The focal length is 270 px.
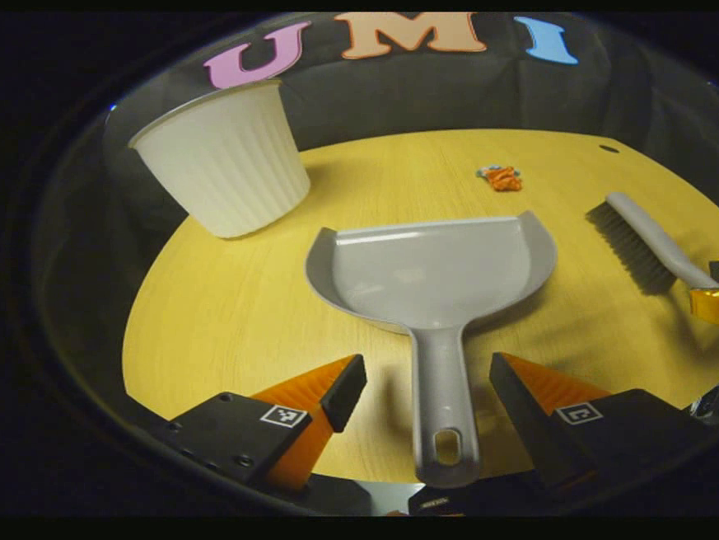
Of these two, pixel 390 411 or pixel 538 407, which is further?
pixel 390 411

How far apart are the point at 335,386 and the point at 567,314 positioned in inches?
7.10

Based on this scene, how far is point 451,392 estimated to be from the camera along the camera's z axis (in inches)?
4.66

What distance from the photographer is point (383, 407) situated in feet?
0.51

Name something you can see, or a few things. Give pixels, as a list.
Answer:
- grey dustpan (435, 268)
- yellow desktop (228, 315)

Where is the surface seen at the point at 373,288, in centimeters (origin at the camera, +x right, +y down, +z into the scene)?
(1.2, 1.7, 22.0)

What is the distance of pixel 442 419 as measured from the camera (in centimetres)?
10.8

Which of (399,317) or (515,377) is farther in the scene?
(399,317)

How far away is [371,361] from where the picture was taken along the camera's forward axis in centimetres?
18.3

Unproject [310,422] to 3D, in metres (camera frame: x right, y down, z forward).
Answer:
(-0.022, 0.062, 0.080)

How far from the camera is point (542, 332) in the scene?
6.03 inches

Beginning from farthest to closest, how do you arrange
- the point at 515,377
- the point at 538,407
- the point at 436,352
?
the point at 436,352
the point at 515,377
the point at 538,407

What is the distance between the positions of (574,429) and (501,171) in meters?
0.33

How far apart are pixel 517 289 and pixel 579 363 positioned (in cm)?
8.4

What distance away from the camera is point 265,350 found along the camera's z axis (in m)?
0.21

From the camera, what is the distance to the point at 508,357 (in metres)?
0.11

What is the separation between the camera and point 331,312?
0.733 ft

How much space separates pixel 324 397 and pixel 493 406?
0.373ft
